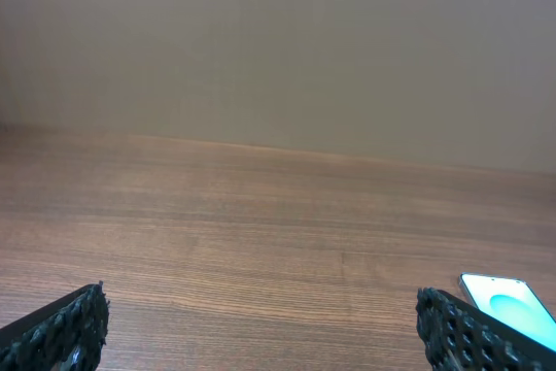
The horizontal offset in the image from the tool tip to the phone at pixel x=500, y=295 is 9 inches to the right.
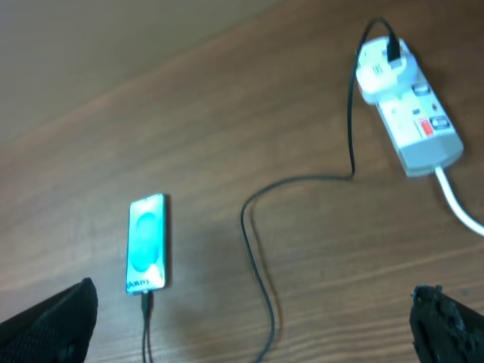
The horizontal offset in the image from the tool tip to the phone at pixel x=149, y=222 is 6 inches to the left.
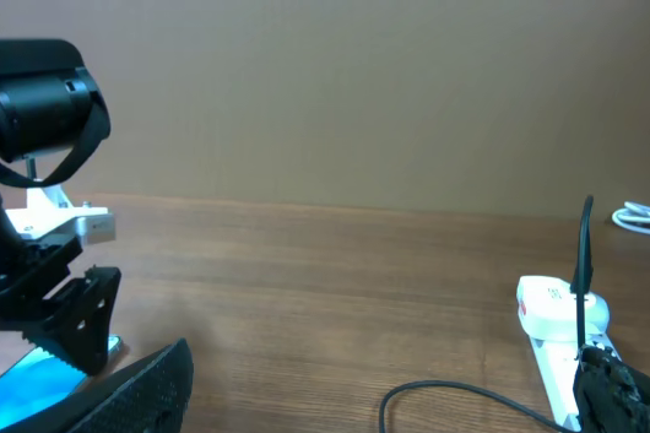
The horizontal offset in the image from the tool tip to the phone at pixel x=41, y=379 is 11 inches to the left.
